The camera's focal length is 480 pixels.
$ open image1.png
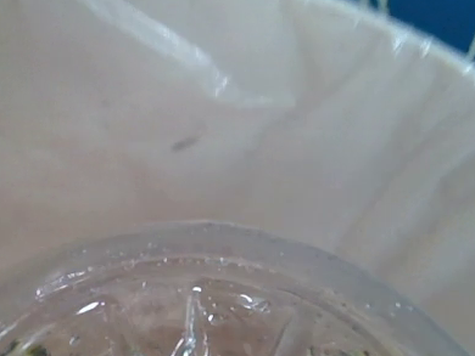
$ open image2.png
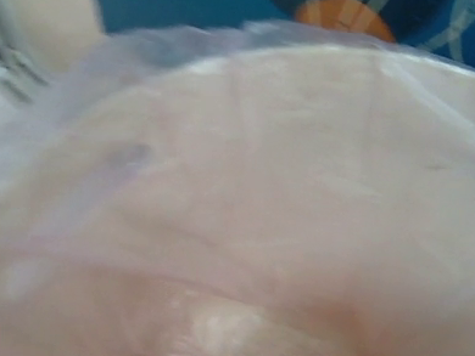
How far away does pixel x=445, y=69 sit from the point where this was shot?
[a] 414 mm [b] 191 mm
b
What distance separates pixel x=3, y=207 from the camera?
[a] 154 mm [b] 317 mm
a
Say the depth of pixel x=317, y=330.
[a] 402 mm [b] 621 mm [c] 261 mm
a
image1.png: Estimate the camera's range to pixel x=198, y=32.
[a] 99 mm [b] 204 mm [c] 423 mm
a
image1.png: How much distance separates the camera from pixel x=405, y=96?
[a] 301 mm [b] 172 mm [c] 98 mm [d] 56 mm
c
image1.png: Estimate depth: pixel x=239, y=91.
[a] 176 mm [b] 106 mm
b
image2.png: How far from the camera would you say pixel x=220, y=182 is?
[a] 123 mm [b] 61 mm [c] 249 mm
c
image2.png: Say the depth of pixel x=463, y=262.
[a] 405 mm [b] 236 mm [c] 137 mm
b
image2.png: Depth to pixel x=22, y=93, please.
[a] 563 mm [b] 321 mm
a
